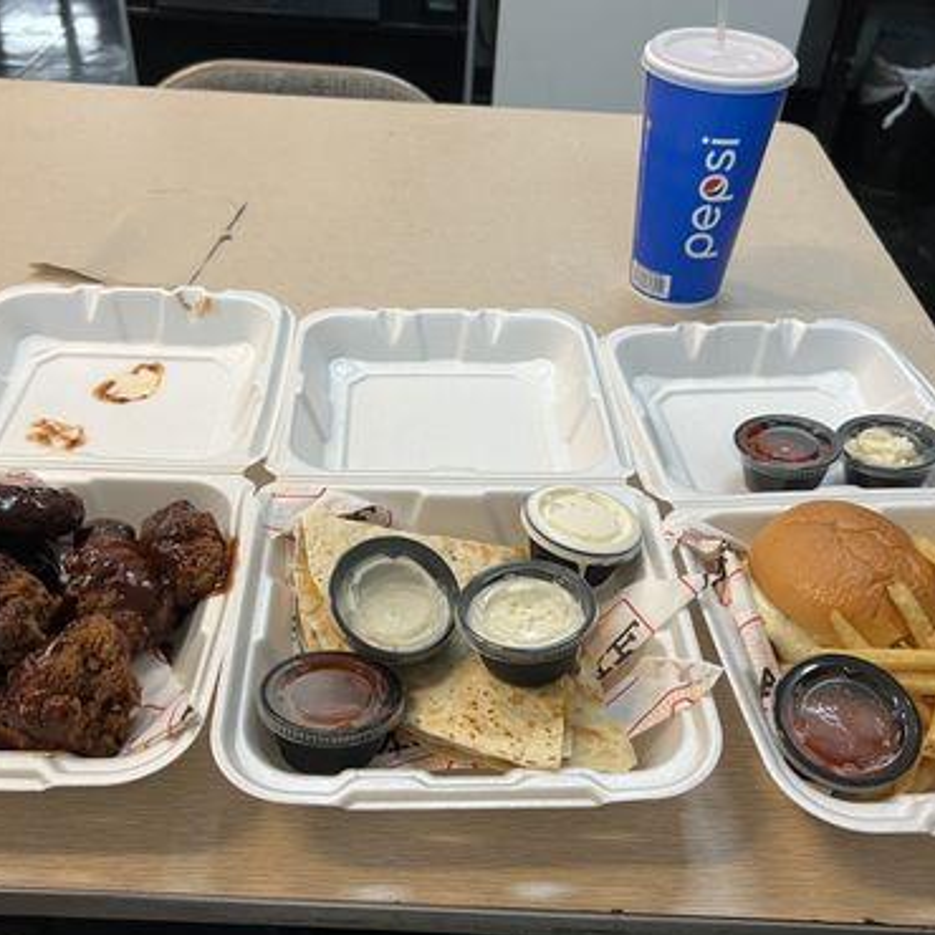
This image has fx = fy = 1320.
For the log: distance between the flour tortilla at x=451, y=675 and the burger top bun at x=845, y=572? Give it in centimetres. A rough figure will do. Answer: 20 centimetres.
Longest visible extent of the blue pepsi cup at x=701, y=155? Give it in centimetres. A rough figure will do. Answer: 17 centimetres.
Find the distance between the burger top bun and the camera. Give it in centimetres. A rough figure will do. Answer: 64 centimetres.
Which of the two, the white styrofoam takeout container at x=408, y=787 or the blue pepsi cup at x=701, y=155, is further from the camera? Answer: The blue pepsi cup.
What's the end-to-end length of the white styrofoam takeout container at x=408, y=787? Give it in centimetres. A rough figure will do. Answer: 21 centimetres.
